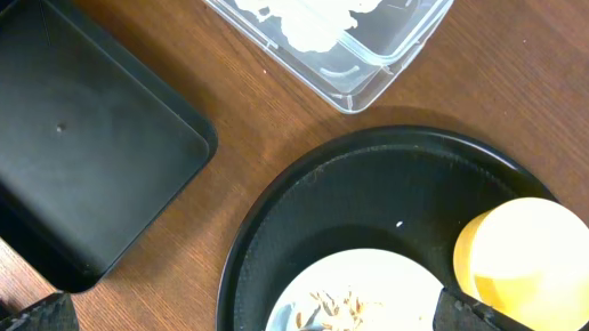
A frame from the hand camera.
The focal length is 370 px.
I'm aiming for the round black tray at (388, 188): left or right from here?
right
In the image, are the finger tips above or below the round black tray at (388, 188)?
below
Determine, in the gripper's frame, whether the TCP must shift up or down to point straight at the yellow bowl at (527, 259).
down
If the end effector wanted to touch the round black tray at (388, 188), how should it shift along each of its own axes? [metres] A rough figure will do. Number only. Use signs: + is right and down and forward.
0.13, 0.10, 0.25
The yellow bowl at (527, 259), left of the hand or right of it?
right
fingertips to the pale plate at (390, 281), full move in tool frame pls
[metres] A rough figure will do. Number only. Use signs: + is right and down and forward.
0.12, 0.17, 0.20
